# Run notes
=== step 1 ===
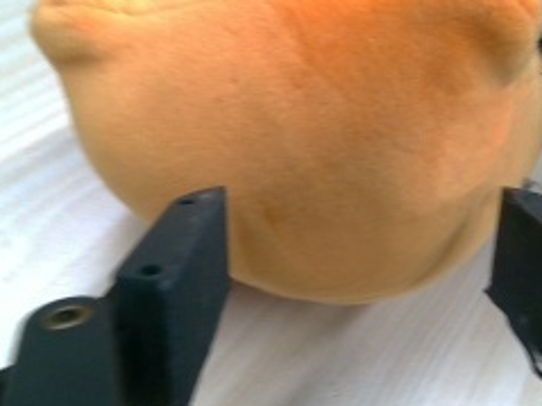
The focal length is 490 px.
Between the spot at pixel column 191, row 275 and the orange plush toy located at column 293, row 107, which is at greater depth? the orange plush toy located at column 293, row 107
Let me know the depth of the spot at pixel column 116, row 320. approx. 0.071 metres
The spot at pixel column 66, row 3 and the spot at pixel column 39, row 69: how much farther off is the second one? approx. 0.119 metres
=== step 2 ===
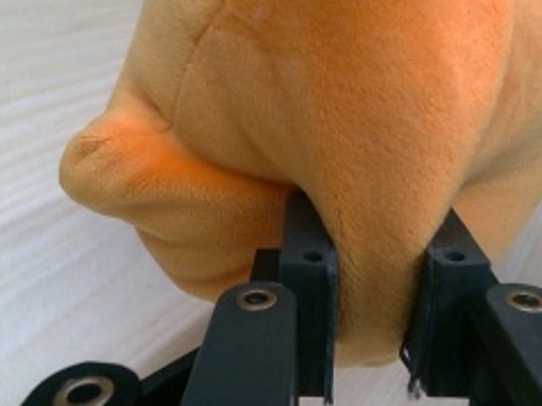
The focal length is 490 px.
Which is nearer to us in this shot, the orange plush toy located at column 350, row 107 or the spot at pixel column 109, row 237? the orange plush toy located at column 350, row 107
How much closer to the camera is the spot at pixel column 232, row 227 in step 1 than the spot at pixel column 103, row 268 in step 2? 0.101 metres
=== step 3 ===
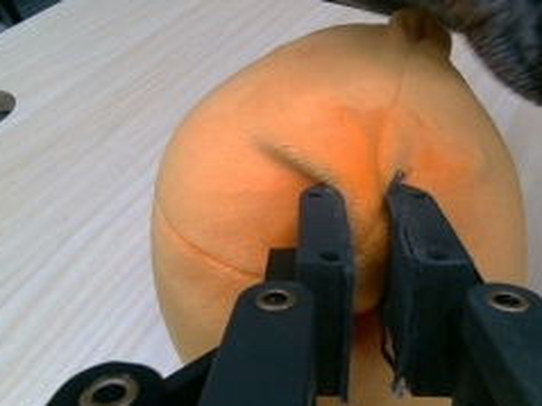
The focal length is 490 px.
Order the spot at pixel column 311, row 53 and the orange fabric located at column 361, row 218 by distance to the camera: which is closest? the orange fabric located at column 361, row 218
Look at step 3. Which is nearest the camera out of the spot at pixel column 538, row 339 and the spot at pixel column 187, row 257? the spot at pixel column 538, row 339
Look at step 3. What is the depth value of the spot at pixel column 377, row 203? approx. 0.100 metres
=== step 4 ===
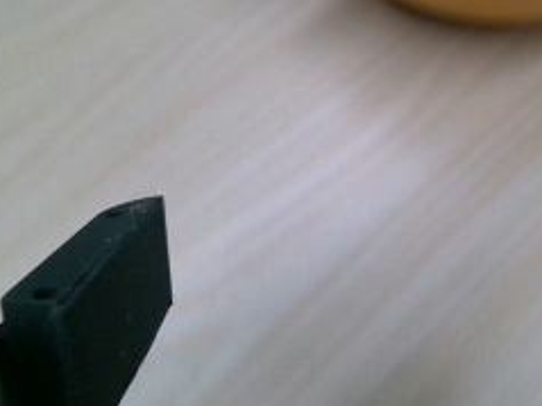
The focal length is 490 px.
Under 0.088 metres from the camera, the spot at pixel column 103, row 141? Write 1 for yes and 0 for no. 0
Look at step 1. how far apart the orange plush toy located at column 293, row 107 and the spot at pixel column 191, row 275 approx. 0.047 metres
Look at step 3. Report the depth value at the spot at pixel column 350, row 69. approx. 0.126 metres
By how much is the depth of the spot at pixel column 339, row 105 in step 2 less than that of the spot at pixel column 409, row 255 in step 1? 0.037 metres
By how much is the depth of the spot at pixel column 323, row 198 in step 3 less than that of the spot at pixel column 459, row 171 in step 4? 0.075 metres
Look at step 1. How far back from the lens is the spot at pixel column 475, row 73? approx. 0.097 metres
